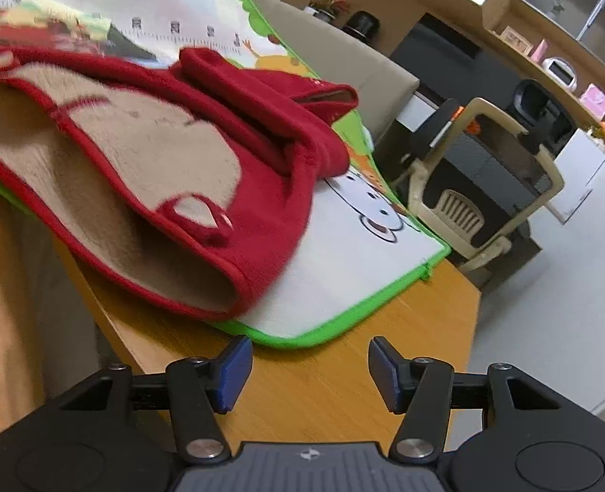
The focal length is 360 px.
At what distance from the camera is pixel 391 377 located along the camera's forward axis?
96 millimetres

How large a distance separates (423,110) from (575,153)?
0.81m

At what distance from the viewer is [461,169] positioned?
118.1cm

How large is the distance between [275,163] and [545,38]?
6.913 feet

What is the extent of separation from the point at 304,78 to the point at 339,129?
33.0 cm

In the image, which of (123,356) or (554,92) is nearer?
(123,356)

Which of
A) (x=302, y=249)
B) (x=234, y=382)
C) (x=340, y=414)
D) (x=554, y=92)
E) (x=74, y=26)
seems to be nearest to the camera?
(x=234, y=382)

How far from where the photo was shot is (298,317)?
242 millimetres

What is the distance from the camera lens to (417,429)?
2.39 inches

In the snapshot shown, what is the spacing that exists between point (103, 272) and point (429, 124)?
1.16m

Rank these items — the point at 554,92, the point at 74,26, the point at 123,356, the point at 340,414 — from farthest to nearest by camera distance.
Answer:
1. the point at 554,92
2. the point at 74,26
3. the point at 340,414
4. the point at 123,356

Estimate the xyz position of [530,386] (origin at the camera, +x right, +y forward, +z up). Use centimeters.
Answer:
(5.9, 7.2, -3.5)

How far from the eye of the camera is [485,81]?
1.63 meters

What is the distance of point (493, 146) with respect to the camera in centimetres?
108.2

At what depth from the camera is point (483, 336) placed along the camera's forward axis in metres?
1.28

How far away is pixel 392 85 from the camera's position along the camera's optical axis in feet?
4.88

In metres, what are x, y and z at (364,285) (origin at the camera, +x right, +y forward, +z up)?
(0.058, 0.333, -0.037)

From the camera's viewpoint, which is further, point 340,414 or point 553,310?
point 553,310

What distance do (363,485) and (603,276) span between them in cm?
104.0

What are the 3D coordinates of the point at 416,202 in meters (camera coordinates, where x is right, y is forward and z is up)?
(0.401, 1.204, 0.156)

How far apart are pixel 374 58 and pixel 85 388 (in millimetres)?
1734

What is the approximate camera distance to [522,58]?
1.47 meters

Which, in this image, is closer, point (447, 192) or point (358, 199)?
point (358, 199)
